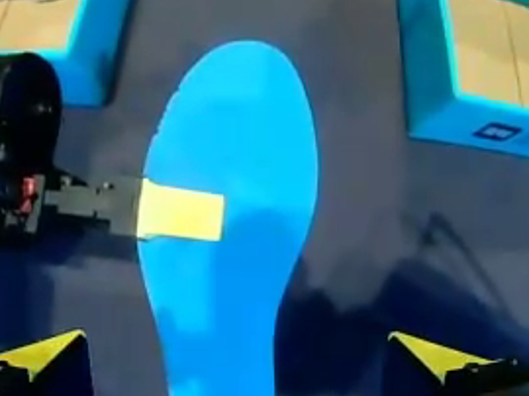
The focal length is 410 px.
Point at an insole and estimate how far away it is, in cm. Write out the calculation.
Pixel: (236, 138)
Edges: (139, 251), (295, 263)
Size in pixels = sqrt((295 - 139)**2 + (263 - 251)**2) = 156 px
Physical size ~ 7.7 cm
Depth = focal length * physical size / size in pixels = 410 * 7.7 / 156 = 20.2 cm
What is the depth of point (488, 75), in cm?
53.9
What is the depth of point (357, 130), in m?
0.524
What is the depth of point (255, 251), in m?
0.200
